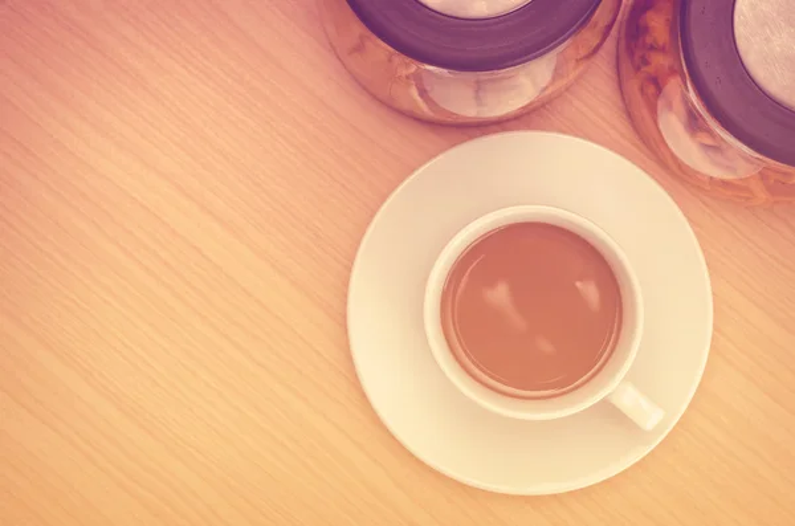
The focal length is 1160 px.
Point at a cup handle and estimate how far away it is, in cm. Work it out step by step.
Location: (636, 406)
Edges: (615, 390), (659, 423)
Size in pixels = √((659 − 615)² + (423 − 390)²) = 55 px
Actual size ≈ 2.1 cm
Depth = focal length × actual size ÷ size in pixels = 1160 × 2.1 ÷ 55 = 44.3 cm
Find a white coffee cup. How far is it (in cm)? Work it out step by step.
Location: (594, 386)
Edges: (448, 243), (660, 420)
Size in pixels = √((660 − 448)² + (420 − 243)²) = 276 px
Actual size ≈ 10.8 cm
Depth = focal length × actual size ÷ size in pixels = 1160 × 10.8 ÷ 276 = 45.4 cm
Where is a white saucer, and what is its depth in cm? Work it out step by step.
Location: (414, 362)
Edges: (403, 444), (649, 179)
Size in pixels = √((649 − 403)² + (444 − 179)²) = 362 px
Actual size ≈ 15.0 cm
Depth = focal length × actual size ÷ size in pixels = 1160 × 15.0 ÷ 362 = 48.1 cm
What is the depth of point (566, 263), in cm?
48.1
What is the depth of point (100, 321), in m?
0.500
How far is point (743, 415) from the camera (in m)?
0.489
